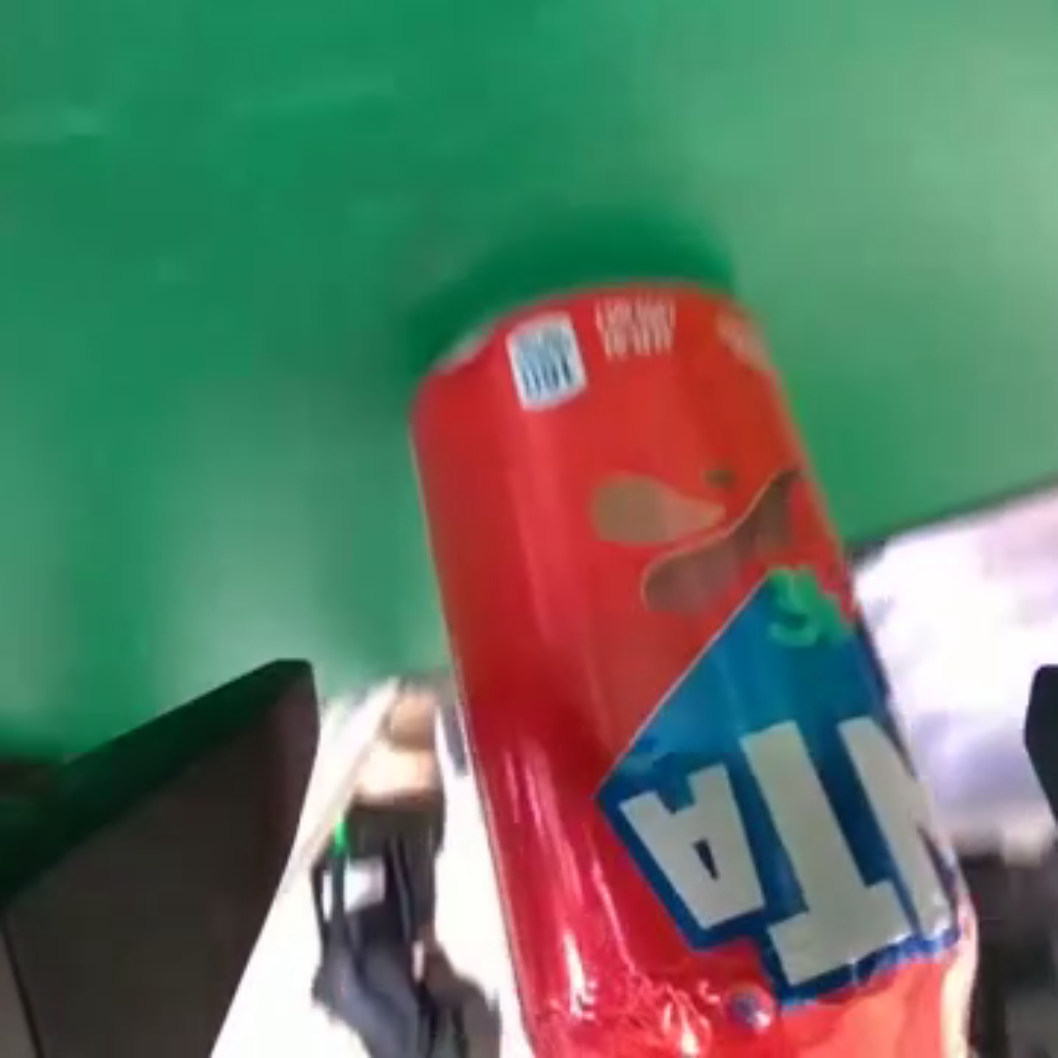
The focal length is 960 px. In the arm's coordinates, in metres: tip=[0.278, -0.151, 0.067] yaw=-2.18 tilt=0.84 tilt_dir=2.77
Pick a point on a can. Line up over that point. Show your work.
Can: at (668, 662)
Spot straight below the gripper: (529, 216)
Gap right in the image ≈ 0.003 m
Gap up in the image ≈ -0.015 m
Image right, in the arm's axes = (cos(yaw), sin(yaw)) = (cos(-2.18), sin(-2.18)) = (-0.572, -0.820)
Image up, in the arm's axes = (-sin(yaw), cos(yaw)) = (0.820, -0.572)
Move = gap right × image right + gap up × image up = 0.003 × (-0.572, -0.820) + (-0.015) × (0.820, -0.572) = (-0.014, 0.006) m
New position = tip + move = (0.278, -0.151) + (-0.014, 0.006) = (0.264, -0.145) m
Length of the move = √((-0.014)² + 0.006²) = 0.015 m
Lined up before moving (within 0.02 m)? 0.015 < 0.02, so yes
